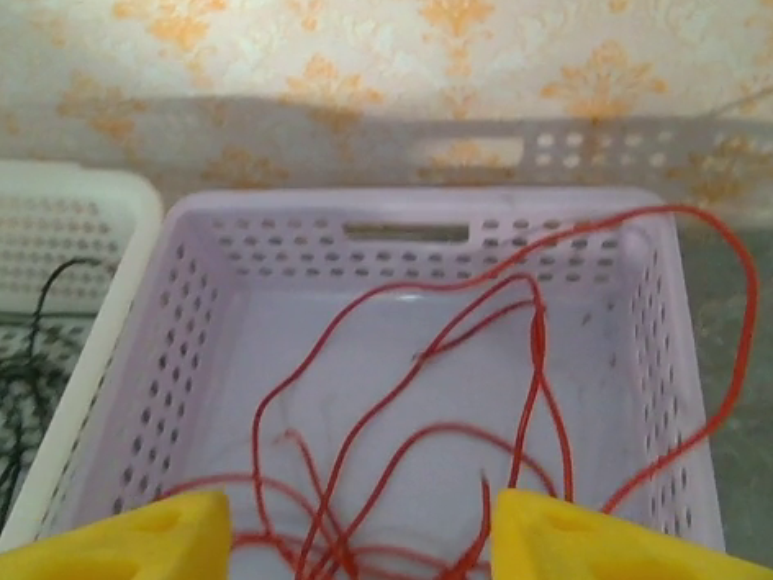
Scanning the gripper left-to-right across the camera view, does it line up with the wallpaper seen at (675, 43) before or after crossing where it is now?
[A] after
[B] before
[A]
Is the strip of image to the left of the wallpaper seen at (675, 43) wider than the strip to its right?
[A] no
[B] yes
[B]
